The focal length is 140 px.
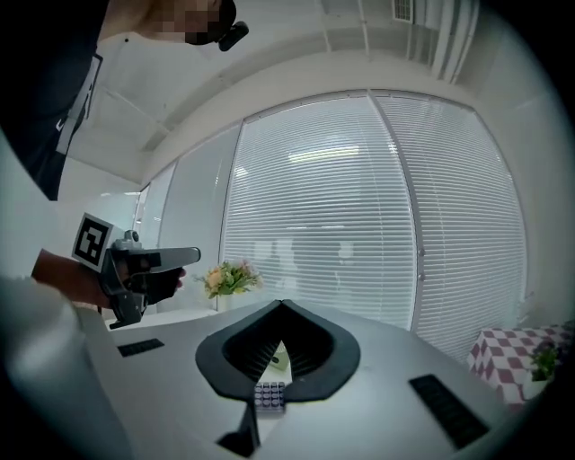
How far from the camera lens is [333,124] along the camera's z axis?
69.0 centimetres

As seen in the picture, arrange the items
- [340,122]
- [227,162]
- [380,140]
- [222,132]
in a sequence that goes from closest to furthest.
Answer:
1. [380,140]
2. [340,122]
3. [227,162]
4. [222,132]

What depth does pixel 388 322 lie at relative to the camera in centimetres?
44.9

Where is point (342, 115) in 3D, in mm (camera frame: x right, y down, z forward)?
(357, -754, 678)

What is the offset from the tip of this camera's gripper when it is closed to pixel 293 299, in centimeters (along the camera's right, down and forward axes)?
(3.6, 27.5, 51.1)

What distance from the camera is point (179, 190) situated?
45.72 inches

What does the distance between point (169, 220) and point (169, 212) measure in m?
0.100

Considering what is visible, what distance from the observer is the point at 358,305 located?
1.679 ft

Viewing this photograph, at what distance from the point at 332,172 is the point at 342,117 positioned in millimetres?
439

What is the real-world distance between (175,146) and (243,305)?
2.321m

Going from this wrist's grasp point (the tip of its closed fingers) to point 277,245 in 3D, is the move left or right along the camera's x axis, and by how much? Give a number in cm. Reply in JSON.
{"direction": "left", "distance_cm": 4.6}

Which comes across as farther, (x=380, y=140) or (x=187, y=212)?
(x=187, y=212)

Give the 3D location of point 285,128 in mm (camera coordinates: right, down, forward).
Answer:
(-15, -722, 812)

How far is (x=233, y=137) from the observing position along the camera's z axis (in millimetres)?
989

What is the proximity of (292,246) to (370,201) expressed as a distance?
0.432m

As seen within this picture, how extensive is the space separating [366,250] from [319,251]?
0.689 feet

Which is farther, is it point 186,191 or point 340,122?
point 186,191

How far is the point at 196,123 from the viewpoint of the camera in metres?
1.350

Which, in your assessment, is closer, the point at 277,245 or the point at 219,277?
the point at 219,277

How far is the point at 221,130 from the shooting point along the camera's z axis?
106.0cm

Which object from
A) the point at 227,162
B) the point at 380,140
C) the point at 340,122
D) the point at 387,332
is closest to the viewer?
the point at 387,332

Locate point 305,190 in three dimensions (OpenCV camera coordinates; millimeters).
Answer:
(97, -216, 686)

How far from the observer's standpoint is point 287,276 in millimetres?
648

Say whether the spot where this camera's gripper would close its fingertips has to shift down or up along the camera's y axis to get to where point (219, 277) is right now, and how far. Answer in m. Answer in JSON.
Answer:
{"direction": "down", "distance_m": 0.117}

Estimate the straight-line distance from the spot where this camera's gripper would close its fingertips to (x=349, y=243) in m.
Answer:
0.548

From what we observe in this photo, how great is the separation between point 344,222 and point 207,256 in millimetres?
887

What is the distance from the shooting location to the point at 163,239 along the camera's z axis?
1145 millimetres
